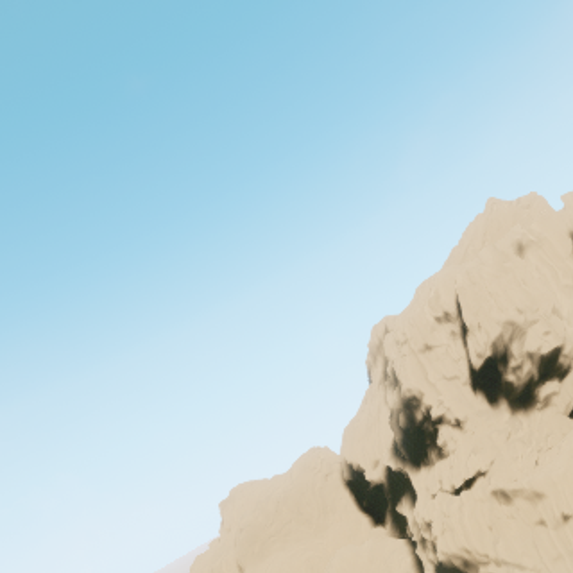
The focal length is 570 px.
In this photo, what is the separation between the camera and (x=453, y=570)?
6167cm

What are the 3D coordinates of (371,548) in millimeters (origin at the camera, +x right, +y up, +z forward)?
(11307, -35511, 76693)

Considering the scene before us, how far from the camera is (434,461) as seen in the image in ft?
223

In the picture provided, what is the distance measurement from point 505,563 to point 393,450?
69.6ft

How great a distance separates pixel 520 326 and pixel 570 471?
16450 mm

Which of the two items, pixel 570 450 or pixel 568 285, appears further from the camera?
pixel 568 285

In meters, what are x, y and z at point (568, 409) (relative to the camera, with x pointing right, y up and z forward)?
(32.68, -14.46, 67.47)

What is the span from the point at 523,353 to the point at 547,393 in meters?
6.04

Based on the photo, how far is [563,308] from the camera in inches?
2767

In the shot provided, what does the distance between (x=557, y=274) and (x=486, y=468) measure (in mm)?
26638

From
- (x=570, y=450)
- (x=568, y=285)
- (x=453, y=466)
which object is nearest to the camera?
(x=570, y=450)

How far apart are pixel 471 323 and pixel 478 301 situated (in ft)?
8.24

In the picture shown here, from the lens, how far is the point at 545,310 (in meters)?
67.0

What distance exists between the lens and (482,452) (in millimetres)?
63722

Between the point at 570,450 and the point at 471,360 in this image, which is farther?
the point at 471,360

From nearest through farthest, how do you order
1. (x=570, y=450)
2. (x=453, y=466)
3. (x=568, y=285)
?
(x=570, y=450), (x=453, y=466), (x=568, y=285)

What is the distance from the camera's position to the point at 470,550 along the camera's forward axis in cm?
5941

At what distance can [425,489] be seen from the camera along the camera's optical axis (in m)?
68.0

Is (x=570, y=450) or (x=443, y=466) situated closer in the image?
(x=570, y=450)

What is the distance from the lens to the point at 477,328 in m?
64.3

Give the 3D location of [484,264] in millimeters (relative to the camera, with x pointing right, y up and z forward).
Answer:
(23100, 2438, 68196)

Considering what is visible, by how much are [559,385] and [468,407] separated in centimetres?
1200

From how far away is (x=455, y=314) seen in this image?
219 ft
